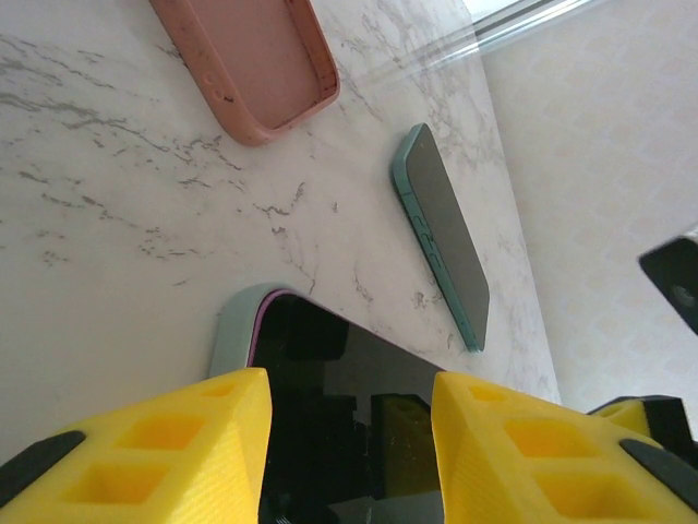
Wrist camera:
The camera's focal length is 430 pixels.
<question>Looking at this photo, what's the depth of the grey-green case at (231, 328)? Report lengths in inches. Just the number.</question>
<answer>4.2</answer>
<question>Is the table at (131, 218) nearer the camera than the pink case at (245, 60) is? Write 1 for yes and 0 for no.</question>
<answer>1</answer>
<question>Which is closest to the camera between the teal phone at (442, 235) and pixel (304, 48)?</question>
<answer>pixel (304, 48)</answer>
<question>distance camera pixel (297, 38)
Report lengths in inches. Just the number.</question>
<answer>6.7</answer>
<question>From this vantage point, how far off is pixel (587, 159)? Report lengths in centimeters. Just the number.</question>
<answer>61.2</answer>
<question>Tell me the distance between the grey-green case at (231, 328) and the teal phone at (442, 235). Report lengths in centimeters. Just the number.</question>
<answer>17.4</answer>
